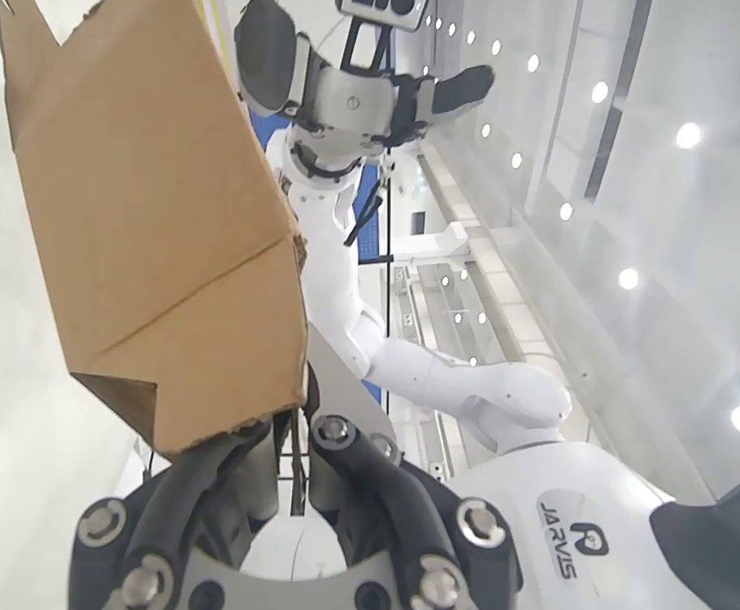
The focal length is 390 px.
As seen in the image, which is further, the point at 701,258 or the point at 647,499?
the point at 701,258

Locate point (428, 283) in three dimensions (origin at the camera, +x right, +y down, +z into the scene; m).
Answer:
(0.940, -0.338, 6.659)

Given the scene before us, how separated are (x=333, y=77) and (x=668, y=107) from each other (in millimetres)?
4775

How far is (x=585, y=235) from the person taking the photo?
201.48 inches

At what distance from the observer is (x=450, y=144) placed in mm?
7134

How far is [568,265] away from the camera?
17.877ft

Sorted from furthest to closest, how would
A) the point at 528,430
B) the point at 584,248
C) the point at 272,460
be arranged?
1. the point at 584,248
2. the point at 528,430
3. the point at 272,460

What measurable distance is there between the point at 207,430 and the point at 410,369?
1.827 ft

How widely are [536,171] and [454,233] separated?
138.4 cm

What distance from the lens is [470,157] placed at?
6.87 meters

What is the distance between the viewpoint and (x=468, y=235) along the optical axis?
655.1 centimetres

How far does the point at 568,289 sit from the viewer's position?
17.447 feet

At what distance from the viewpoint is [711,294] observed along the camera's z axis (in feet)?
12.46

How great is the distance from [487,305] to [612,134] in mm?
2661

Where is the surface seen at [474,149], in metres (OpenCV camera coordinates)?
(1.638, -2.465, 6.660)

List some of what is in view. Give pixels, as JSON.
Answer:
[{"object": "carton", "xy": [149, 217]}]

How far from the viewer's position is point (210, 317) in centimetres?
9.4

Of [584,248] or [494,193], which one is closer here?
[584,248]
